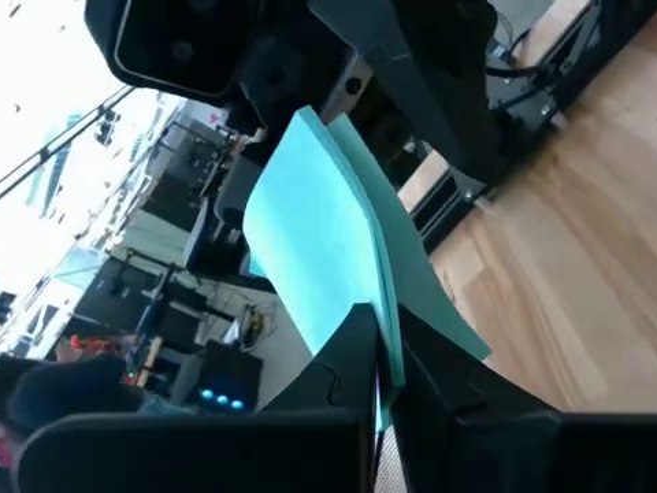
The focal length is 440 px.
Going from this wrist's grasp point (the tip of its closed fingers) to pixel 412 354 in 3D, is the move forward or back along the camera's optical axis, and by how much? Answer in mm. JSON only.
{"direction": "back", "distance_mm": 31}

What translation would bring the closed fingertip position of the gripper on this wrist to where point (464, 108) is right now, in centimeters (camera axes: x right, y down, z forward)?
(2.1, -5.6, 0.7)

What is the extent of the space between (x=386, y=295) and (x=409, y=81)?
0.06 m

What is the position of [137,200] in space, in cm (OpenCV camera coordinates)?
(-197.7, -47.4, 467.9)

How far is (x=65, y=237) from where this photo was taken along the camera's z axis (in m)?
4.15

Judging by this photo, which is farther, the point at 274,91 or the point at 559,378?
the point at 559,378

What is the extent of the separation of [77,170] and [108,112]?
726 mm

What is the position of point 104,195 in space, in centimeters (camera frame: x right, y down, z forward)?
(-222.5, -51.0, 449.8)

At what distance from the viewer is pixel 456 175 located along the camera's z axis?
0.49 metres

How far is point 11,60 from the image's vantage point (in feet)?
12.23

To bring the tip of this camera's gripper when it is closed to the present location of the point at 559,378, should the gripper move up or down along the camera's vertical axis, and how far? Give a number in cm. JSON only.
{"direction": "down", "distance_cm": 7.1}

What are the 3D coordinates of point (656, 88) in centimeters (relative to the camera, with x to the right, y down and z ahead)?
(25.4, -12.3, 33.1)

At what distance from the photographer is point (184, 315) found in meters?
4.06

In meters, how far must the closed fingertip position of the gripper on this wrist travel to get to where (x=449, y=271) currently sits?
0.38

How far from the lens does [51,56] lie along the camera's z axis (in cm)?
404.0

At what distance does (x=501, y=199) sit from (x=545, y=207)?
0.216 ft

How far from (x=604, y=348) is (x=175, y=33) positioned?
297mm

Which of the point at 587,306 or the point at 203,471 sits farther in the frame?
the point at 587,306

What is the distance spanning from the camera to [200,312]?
14.197 feet

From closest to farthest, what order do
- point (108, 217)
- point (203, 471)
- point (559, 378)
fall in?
point (203, 471) < point (559, 378) < point (108, 217)

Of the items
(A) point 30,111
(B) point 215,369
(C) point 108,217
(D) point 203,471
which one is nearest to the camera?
(D) point 203,471

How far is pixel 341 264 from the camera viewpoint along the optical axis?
0.387ft

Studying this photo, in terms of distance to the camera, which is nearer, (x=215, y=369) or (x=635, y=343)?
(x=635, y=343)

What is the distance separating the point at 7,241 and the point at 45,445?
461.9 cm

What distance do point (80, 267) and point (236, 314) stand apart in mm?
1463

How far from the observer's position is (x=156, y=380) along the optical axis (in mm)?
3513

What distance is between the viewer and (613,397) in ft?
0.85
